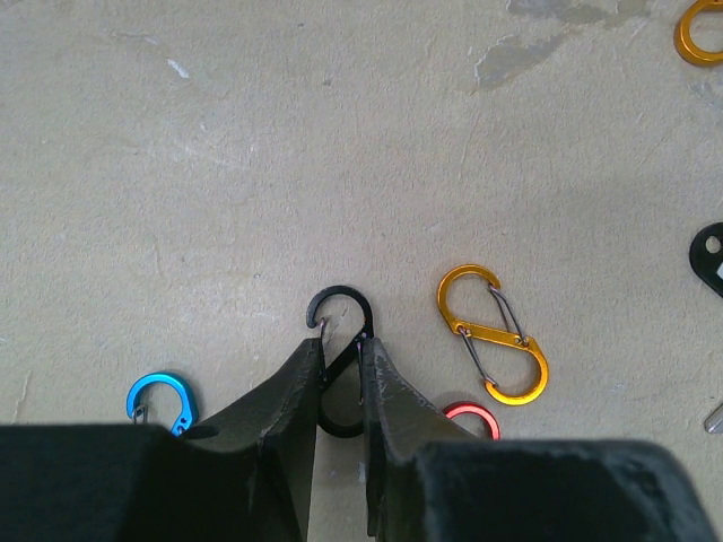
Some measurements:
Horizontal direction for moving the red clip at <469, 417> to the blue clip at <159, 400>? (left/right)
left

Toward the blue clip at <159, 400>: must the orange clip at <494, 334> shift left or right in the frame?
left

vertically in the picture, does the red clip at <469, 417> go down or up to reach the orange clip at <494, 334>?
up

